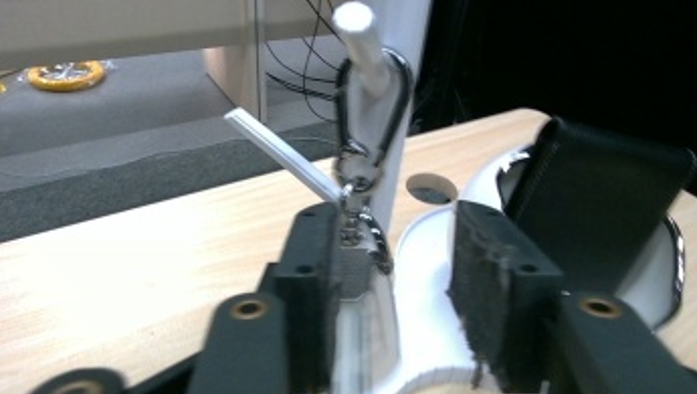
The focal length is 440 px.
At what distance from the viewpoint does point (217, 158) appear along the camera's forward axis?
1.55m

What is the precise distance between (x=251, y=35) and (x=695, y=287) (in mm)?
1498

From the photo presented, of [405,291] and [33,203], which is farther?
[33,203]

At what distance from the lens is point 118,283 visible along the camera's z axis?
0.27 m

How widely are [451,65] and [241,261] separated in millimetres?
1266

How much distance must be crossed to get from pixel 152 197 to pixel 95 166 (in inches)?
9.97

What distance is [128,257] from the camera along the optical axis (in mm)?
290

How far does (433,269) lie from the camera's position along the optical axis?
29.5 cm

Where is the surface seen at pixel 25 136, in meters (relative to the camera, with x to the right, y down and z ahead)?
(-1.099, -0.206, 1.520)

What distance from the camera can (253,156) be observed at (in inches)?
62.39

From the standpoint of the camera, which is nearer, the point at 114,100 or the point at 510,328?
the point at 510,328

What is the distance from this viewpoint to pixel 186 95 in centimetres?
187.6

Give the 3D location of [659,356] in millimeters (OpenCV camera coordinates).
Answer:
(41, 21, 56)

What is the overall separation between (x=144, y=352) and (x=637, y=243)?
28.5 cm

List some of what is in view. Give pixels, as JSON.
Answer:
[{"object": "carabiner", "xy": [368, 106]}]

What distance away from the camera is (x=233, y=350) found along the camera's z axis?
0.198 feet

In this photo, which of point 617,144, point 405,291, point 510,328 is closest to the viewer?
point 510,328

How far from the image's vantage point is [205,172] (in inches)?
58.30
